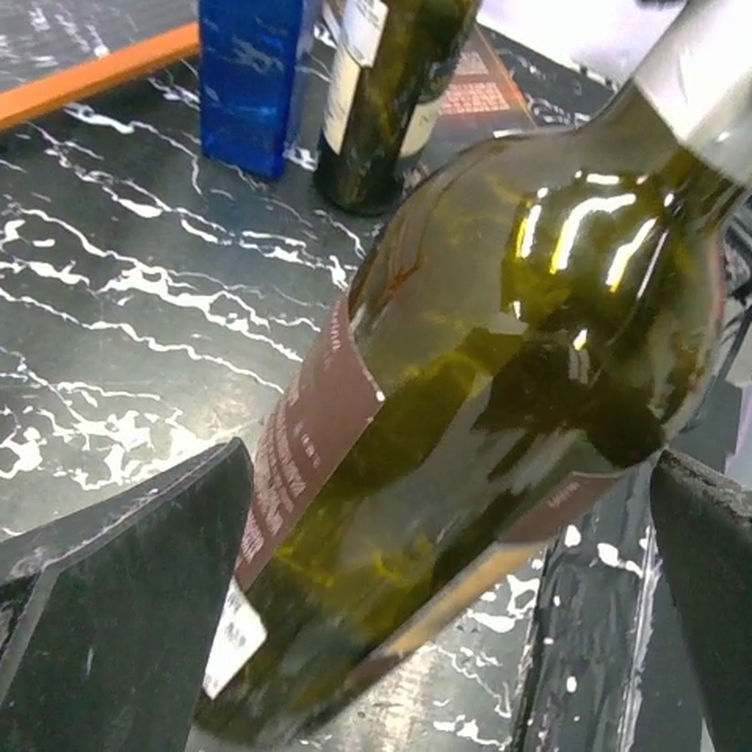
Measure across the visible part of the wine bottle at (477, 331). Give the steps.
Real size ≈ 6.5 cm
Edges: (389, 226), (607, 488)
Apparent size = √((607 - 389)² + (488 - 226)²) = 341 px
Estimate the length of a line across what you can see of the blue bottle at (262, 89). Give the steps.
Real size ≈ 6.7 cm
Edges: (201, 89), (304, 89)
Apparent size = 304 - 201 = 103 px
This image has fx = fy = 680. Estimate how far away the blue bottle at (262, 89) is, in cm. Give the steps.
Depth = focal length × real size / apparent size = 680 × 6.7 / 103 = 44.2 cm
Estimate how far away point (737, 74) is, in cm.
9.7
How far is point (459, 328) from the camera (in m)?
0.114
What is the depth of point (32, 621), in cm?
7.5
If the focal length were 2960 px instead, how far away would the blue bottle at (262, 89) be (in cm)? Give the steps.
Depth = focal length × real size / apparent size = 2960 × 6.7 / 103 = 192.5 cm
